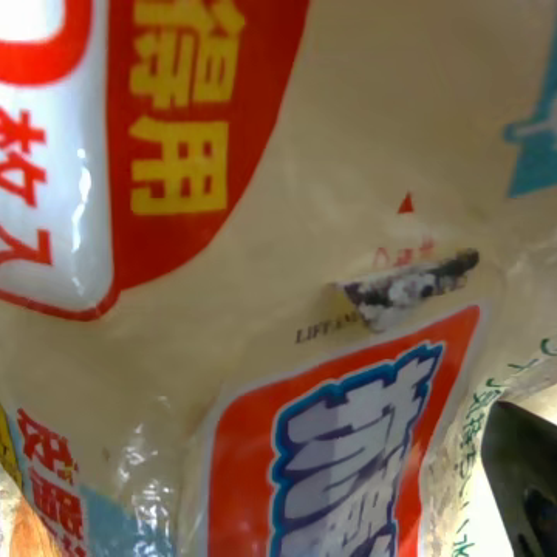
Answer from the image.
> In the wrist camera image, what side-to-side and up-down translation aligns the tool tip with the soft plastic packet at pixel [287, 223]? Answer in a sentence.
That's 0.008 metres right and 0.054 metres up.
